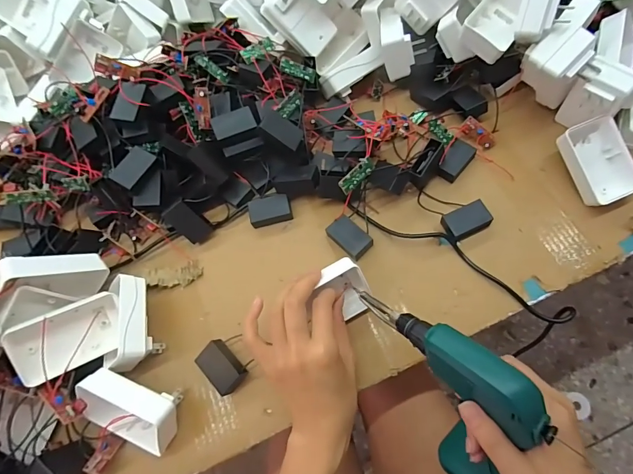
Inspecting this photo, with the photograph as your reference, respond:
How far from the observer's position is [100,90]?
44.5cm

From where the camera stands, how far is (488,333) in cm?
103.4

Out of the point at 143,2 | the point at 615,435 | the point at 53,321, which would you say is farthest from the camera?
the point at 615,435

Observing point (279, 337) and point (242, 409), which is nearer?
point (279, 337)

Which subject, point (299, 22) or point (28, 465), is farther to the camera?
point (299, 22)

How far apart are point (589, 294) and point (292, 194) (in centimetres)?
98.4

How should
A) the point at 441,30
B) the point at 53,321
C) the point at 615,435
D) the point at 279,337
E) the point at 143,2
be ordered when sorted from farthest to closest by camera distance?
the point at 615,435
the point at 143,2
the point at 441,30
the point at 53,321
the point at 279,337

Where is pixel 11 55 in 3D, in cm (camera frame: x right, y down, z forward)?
(-39.9, -24.0, 53.1)

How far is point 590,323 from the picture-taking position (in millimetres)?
971

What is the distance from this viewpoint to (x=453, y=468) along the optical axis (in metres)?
0.345

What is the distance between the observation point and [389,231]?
0.422 metres

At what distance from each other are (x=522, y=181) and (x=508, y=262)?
0.104 m

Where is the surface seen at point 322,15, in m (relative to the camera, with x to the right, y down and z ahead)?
(0.009, -0.281, 0.477)

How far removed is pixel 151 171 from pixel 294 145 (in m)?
0.165

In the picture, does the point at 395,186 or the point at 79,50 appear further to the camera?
the point at 79,50

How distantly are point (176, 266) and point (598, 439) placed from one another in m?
1.081

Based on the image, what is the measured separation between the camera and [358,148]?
42.5cm

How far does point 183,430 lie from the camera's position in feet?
1.259

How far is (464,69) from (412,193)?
175 mm

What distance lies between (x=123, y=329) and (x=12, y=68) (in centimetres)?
41.1

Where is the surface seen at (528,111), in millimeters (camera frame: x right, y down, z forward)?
(265, -158, 446)

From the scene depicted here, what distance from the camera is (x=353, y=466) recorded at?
53.9 centimetres

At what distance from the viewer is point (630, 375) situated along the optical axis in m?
0.921
